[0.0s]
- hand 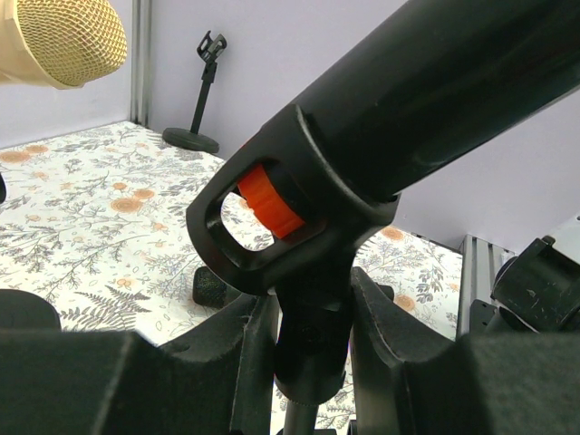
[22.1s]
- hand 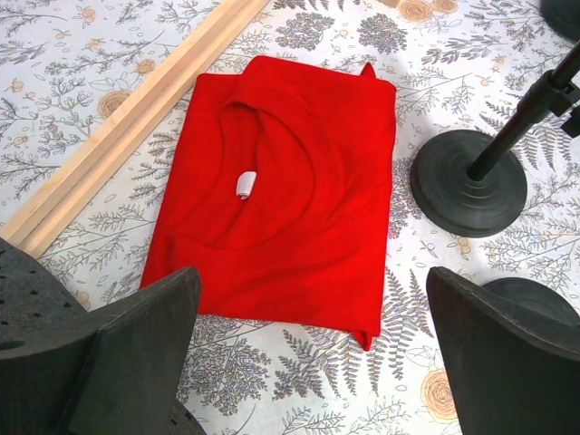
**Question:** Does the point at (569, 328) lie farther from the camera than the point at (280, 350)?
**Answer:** nope

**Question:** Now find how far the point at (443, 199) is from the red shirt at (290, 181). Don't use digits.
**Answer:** one hundred forty millimetres

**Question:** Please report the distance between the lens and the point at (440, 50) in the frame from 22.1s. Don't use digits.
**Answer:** four hundred thirty-five millimetres

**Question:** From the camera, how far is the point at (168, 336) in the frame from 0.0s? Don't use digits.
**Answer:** three hundred eighty millimetres

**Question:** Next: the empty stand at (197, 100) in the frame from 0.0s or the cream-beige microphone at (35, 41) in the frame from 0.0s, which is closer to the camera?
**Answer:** the cream-beige microphone

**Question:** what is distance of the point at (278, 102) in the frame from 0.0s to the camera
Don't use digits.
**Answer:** seven hundred sixty millimetres

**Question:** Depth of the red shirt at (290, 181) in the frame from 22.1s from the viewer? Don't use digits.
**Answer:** three hundred forty-six millimetres

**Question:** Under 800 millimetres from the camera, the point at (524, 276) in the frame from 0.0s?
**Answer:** yep

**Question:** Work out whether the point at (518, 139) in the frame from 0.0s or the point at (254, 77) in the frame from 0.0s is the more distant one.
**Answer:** the point at (254, 77) in the frame from 0.0s

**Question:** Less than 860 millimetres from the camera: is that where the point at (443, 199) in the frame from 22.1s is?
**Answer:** yep

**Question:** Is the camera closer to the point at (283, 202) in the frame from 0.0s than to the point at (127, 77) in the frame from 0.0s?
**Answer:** yep

